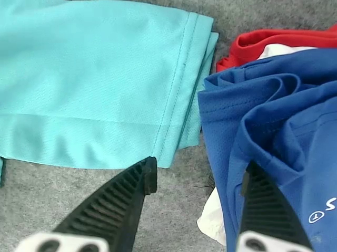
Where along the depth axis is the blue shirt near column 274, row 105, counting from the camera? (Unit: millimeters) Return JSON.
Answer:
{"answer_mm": 116}
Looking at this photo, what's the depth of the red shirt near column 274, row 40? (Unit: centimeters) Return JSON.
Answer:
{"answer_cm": 15.0}
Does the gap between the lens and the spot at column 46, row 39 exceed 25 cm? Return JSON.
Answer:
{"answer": false}
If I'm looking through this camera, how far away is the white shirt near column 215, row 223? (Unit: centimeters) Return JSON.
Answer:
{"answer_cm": 19.5}
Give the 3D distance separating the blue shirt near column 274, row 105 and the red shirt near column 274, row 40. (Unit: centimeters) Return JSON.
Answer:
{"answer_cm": 5.8}
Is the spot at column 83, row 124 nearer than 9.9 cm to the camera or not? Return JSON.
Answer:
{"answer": false}
